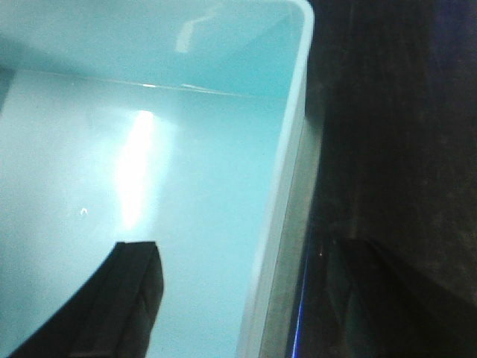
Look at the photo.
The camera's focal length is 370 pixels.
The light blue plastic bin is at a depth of 269 mm.
